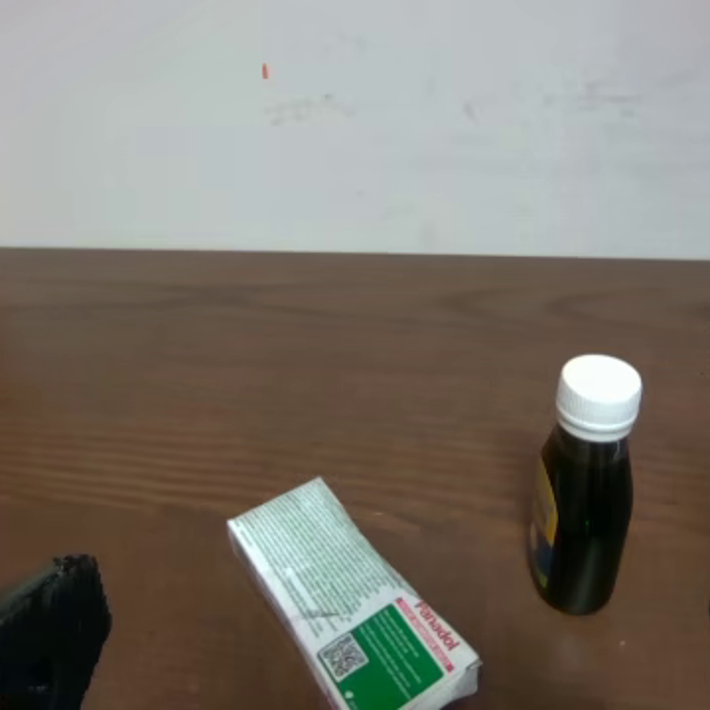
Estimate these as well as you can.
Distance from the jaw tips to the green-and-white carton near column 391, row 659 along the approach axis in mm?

87 mm

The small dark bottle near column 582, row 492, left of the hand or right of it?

right

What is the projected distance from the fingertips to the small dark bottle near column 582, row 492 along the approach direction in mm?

125 mm

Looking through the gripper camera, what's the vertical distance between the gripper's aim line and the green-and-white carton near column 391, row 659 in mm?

down by 126 mm

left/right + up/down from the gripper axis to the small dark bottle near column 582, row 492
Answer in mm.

right by 72 mm and down by 81 mm

